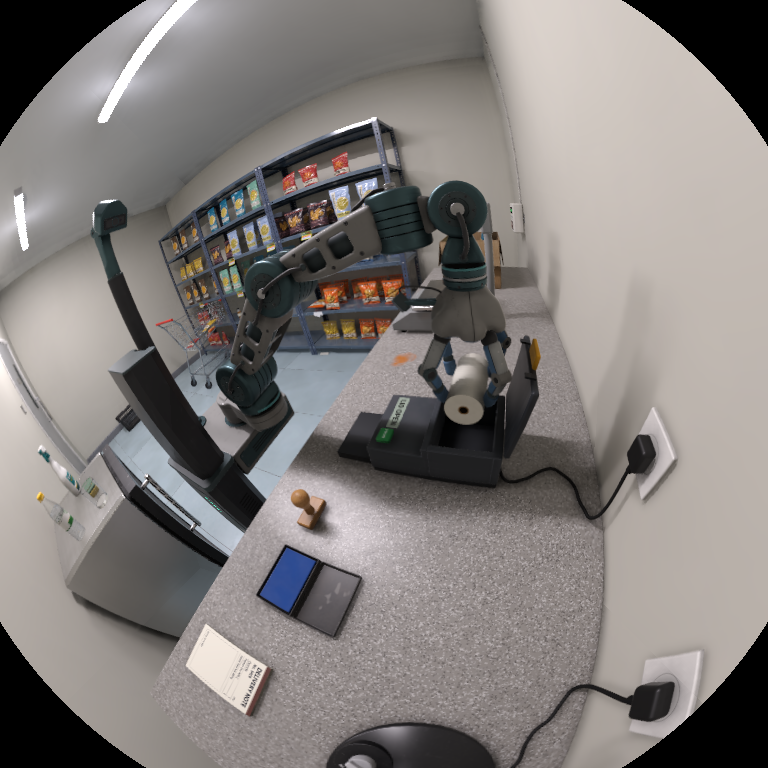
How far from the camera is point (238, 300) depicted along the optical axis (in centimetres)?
347.3

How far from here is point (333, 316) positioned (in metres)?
3.098

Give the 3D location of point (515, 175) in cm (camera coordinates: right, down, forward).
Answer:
(91.8, -145.5, 135.1)

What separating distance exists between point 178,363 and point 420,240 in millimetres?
4758

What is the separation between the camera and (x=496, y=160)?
1.536 meters

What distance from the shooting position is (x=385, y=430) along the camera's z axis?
0.477 meters

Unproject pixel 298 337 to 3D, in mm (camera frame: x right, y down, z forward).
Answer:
(-1060, -577, 3232)

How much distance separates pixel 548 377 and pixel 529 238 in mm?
1110

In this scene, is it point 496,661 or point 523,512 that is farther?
point 523,512

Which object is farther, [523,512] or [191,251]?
[191,251]

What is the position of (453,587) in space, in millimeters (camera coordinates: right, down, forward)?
(98, 288, 301)

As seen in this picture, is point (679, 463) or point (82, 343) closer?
point (679, 463)

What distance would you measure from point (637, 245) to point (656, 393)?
209 millimetres

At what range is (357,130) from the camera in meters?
1.517

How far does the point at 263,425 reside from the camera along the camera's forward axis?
589 millimetres

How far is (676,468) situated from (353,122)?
9.554 feet

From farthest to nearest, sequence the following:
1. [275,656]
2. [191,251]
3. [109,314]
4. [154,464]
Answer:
[191,251]
[109,314]
[154,464]
[275,656]

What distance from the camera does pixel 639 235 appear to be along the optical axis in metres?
0.216

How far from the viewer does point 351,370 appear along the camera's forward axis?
2.578 m

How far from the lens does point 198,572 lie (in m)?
0.768

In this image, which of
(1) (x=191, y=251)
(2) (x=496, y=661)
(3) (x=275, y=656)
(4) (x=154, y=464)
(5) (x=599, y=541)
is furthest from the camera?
(1) (x=191, y=251)

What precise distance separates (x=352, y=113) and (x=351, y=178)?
73.0cm

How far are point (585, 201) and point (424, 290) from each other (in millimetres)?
669
